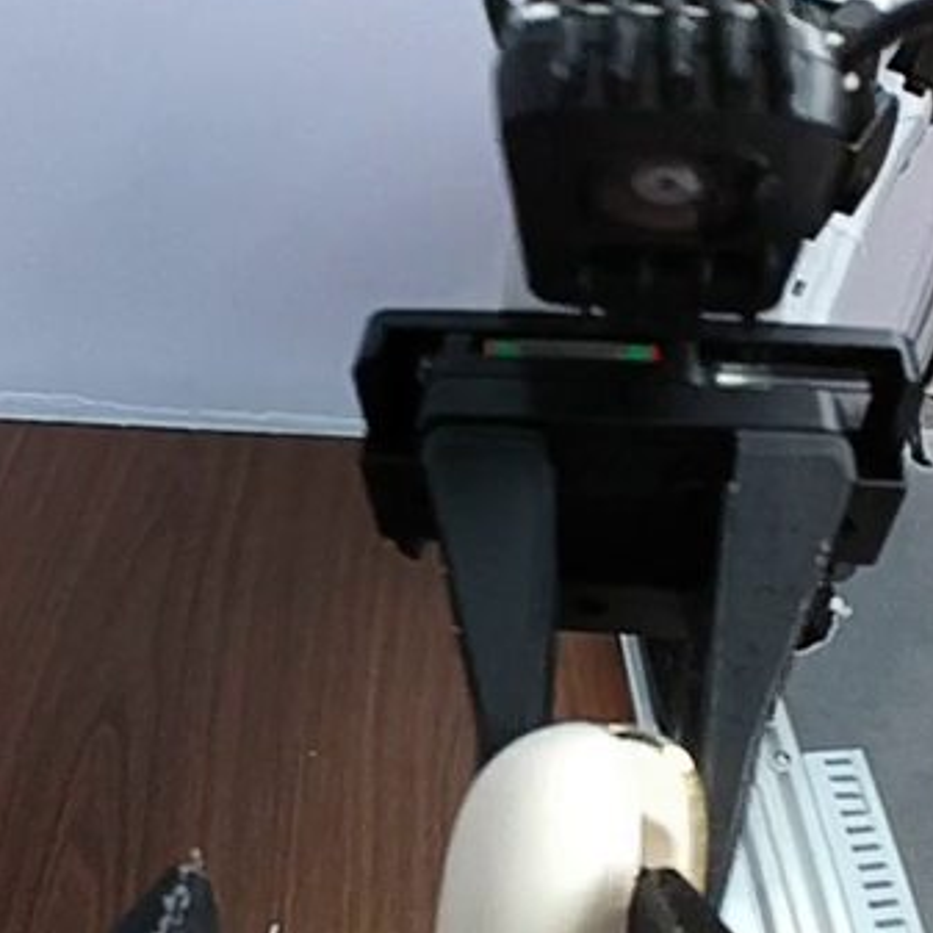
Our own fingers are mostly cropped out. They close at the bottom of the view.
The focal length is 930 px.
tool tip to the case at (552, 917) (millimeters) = 14
